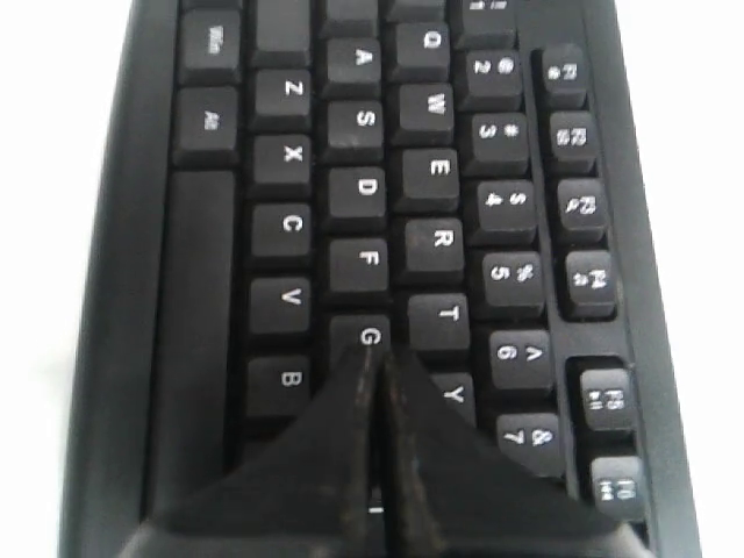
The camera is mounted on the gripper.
offset from gripper axis to the keyboard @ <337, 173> (mm): 10 left / 42 up
hand-frame displacement to the key @ <205, 134> (mm): 44 left / 51 up / 52 forward
the keyboard forward separation from the jaw tips along the tool axis (mm): 45
